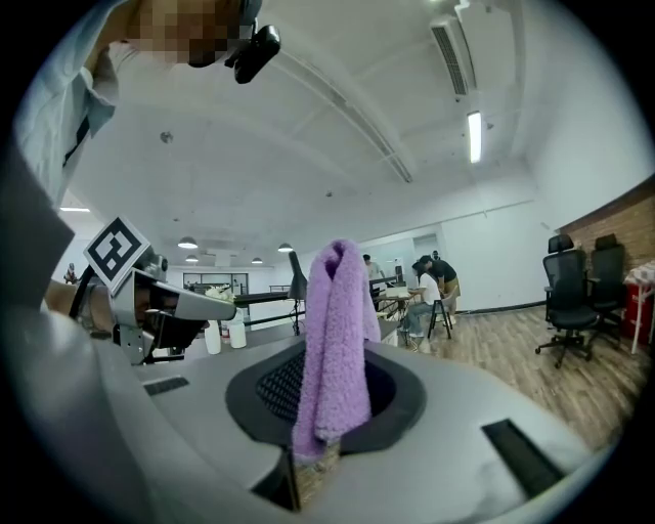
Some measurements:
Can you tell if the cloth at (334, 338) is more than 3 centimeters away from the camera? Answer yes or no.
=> yes
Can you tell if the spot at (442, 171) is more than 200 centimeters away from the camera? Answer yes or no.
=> yes
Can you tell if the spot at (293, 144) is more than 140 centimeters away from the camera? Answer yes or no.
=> yes
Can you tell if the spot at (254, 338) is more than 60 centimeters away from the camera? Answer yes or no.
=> yes
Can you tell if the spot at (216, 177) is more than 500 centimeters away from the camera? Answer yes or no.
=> no
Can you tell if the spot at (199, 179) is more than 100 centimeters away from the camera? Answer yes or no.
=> yes
